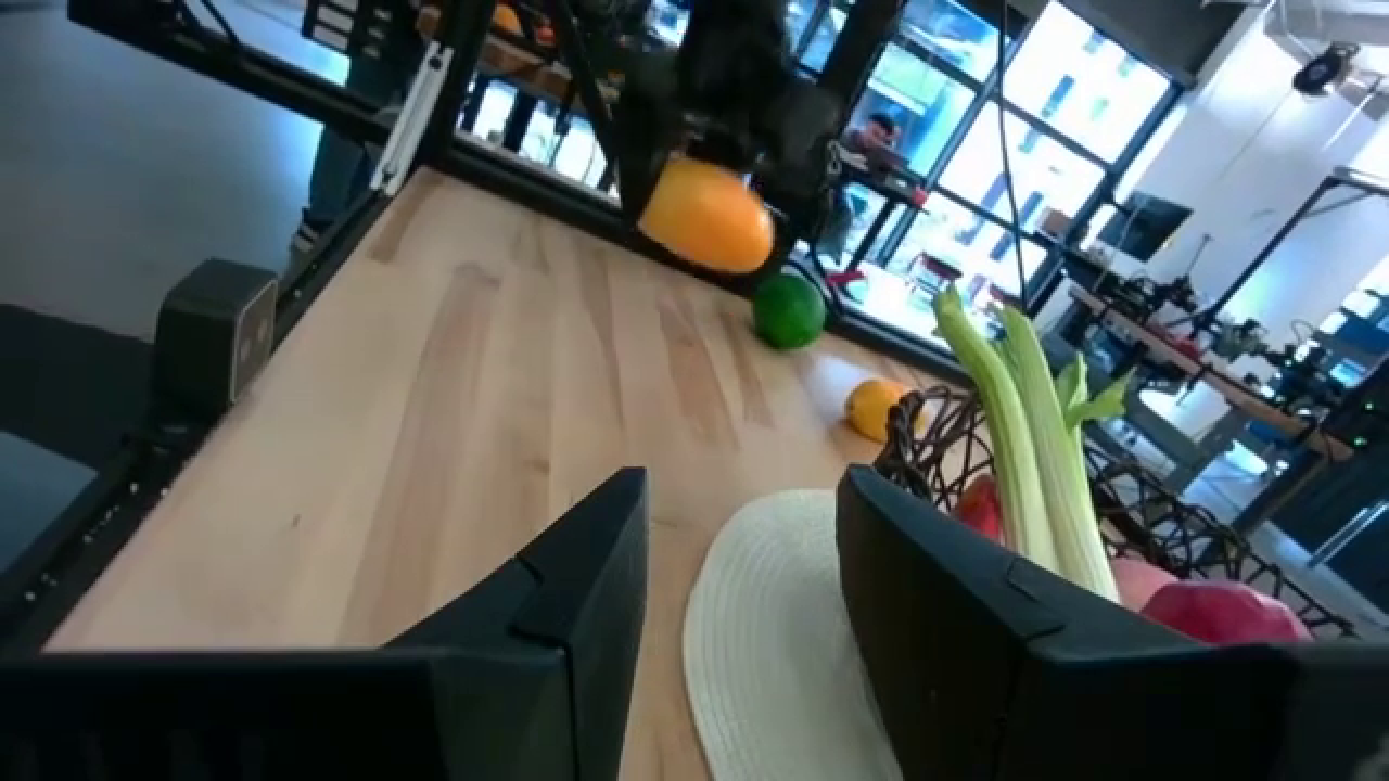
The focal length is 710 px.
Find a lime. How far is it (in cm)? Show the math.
Position in the image: (788, 304)
Edges: (789, 276), (789, 348)
Size in the image = 348 - 276 = 72 px
Physical size: about 7.0 cm
Depth = focal length * physical size / size in the image = 710 * 7.0 / 72 = 69.0 cm
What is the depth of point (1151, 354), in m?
3.48
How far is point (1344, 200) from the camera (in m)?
3.55
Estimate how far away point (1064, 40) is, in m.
4.43
